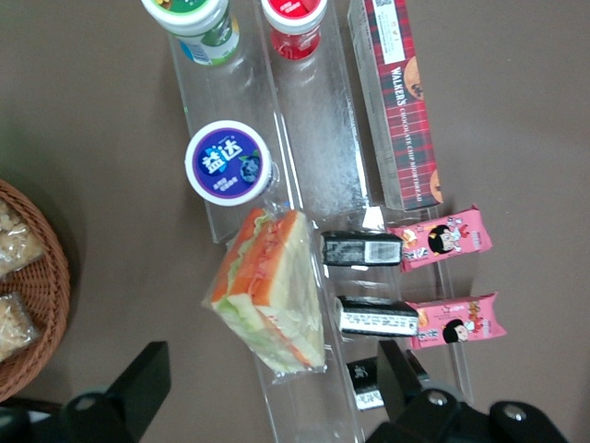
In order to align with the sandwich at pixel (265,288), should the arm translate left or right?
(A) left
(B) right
A
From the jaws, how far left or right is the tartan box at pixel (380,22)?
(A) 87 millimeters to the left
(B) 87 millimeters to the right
B
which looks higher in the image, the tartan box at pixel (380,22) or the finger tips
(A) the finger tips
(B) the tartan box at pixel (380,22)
B
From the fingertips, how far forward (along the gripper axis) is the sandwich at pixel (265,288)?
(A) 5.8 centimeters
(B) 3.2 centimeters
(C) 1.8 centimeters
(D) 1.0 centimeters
A
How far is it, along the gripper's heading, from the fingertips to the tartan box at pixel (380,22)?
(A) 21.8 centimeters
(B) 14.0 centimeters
A
